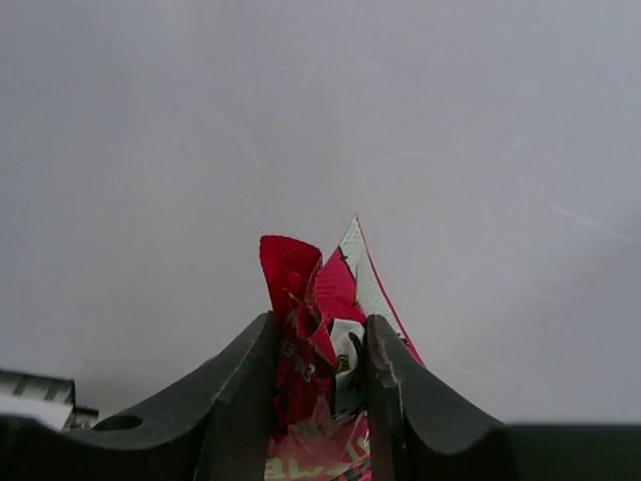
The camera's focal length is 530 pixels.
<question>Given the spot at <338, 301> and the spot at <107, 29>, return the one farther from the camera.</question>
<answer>The spot at <107, 29>.</answer>
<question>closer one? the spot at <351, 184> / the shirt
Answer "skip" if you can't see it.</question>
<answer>skip</answer>
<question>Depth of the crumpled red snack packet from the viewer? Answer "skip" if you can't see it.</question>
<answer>13.5 centimetres.</answer>
